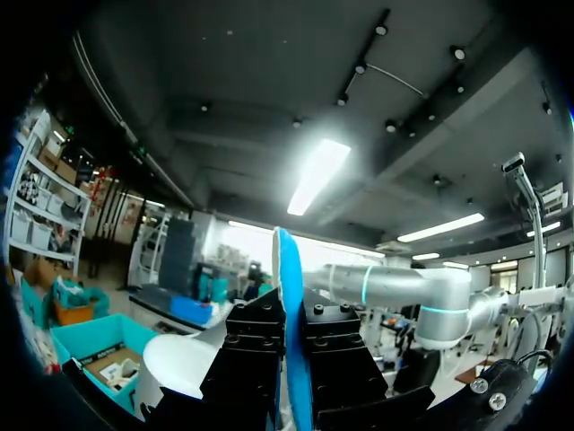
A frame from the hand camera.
<question>The spot at pixel (380, 202) vs the spot at pixel (167, 272): is the first one nearer the camera? Format: JSON</question>
<answer>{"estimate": false}</answer>
<question>The spot at pixel (407, 196) vs the spot at pixel (405, 149): is the first one nearer the camera? Format: JSON</question>
<answer>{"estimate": false}</answer>
<question>The spot at pixel (277, 73) vs the spot at pixel (343, 173): is the first one nearer the camera? Format: JSON</question>
<answer>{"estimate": true}</answer>
<question>How far from the camera would you say the spot at pixel (160, 148) is? Use feet. Format: JSON</question>
<answer>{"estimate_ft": 7.6}</answer>
<question>Give an estimate of the distance between the spot at pixel (380, 202) and the spot at pixel (407, 196). Use feet. Format: JSON</question>
<answer>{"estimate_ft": 2.3}</answer>
